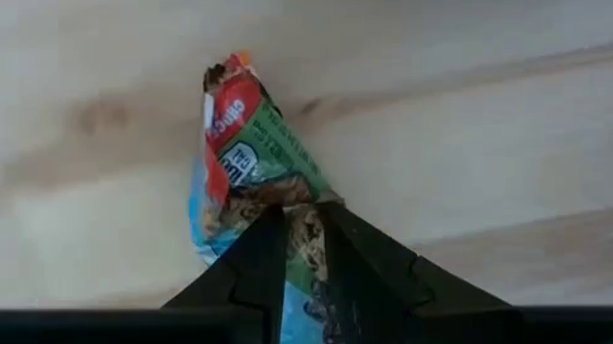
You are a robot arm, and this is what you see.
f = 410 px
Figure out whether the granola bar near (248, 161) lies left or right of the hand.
left
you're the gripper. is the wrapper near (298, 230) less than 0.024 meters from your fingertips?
Yes.
